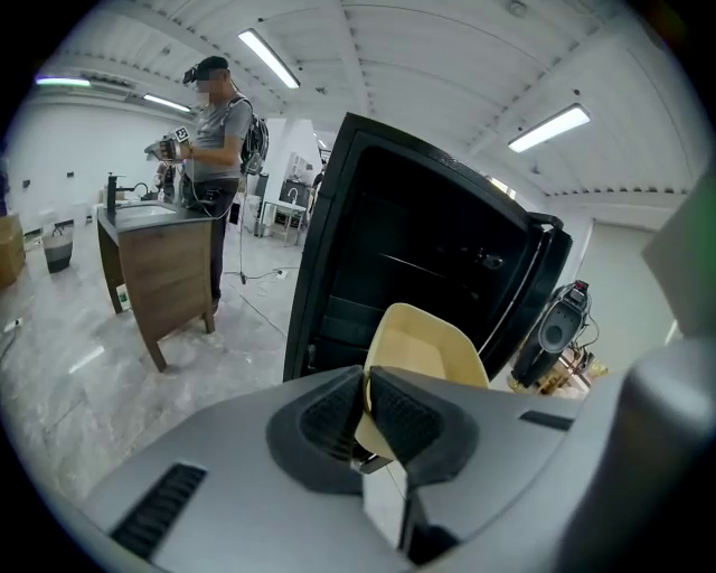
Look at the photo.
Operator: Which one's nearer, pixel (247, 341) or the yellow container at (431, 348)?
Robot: the yellow container at (431, 348)
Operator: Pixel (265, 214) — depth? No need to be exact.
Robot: ~120 in
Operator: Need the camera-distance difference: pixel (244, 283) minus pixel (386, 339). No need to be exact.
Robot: ~55 in
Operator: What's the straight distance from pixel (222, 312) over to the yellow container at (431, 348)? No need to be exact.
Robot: ~60 in
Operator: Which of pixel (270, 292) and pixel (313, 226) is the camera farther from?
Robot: pixel (270, 292)
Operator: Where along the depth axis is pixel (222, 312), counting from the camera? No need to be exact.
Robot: ~44 in
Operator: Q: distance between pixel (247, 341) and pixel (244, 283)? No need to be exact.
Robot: ~33 in
